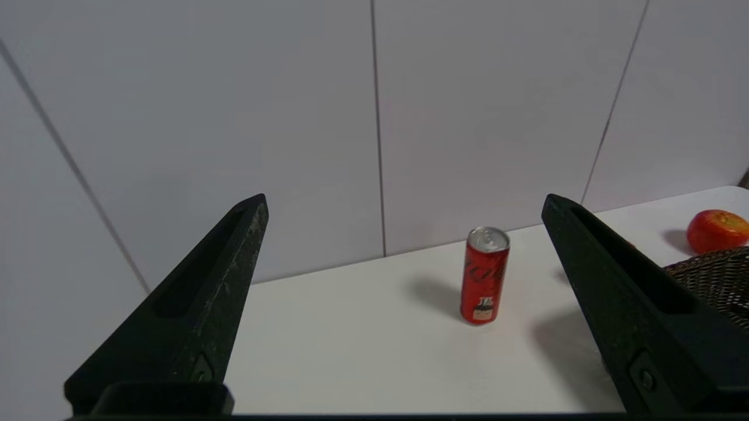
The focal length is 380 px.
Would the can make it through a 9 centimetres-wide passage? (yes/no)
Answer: Yes.
